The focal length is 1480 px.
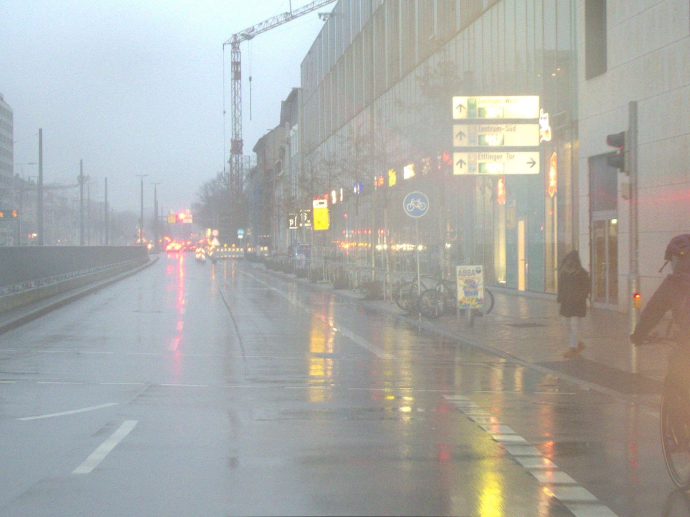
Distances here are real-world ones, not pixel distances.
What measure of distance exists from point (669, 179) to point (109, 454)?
20690 mm

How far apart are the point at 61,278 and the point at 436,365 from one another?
11378 millimetres

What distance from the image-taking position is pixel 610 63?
1165 inches

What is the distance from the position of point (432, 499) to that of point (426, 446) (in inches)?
190

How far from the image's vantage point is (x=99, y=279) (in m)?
51.0

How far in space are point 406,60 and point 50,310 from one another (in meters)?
9.26

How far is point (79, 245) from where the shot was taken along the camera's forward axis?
149 ft

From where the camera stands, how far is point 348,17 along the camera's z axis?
29.8 meters

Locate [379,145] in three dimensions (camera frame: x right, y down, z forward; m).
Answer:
(0.70, -2.30, 30.21)

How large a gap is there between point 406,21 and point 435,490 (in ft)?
31.0

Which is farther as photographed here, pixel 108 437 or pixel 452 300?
pixel 452 300

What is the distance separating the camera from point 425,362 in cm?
3005

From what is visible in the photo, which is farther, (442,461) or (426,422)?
(426,422)

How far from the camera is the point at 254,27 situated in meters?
29.8

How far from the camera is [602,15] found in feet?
96.5

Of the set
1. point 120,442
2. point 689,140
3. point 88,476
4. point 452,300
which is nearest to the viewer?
point 88,476

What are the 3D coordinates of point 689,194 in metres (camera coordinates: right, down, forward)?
(6.66, -1.24, 28.54)

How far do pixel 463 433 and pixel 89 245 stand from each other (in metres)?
22.3

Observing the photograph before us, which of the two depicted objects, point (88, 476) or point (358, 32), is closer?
point (88, 476)

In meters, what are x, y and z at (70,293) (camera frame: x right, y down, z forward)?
(-7.52, 0.95, 40.49)

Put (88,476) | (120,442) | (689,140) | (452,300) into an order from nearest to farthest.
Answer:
(88,476) < (120,442) < (689,140) < (452,300)

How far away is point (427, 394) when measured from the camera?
114 ft

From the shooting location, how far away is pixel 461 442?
3008 centimetres
